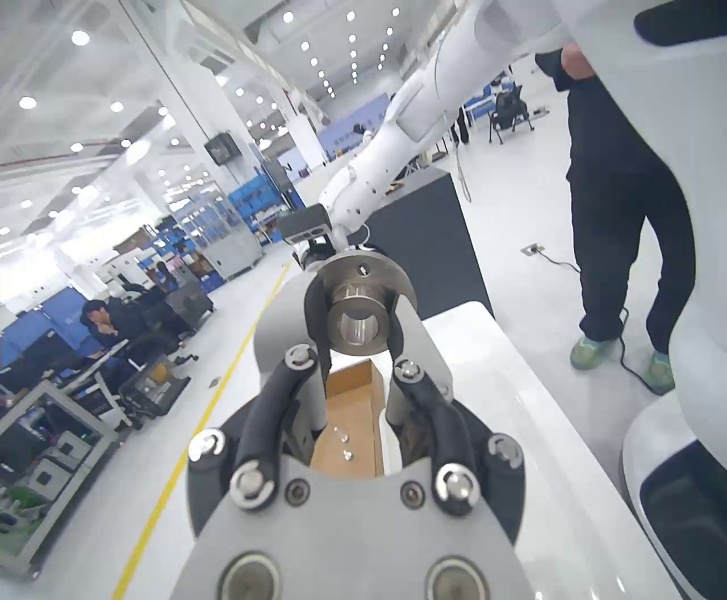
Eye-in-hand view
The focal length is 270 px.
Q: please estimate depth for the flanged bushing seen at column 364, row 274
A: 0.4 ft
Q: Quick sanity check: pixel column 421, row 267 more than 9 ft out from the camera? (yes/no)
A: no
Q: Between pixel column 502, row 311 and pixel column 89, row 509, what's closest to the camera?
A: pixel column 502, row 311
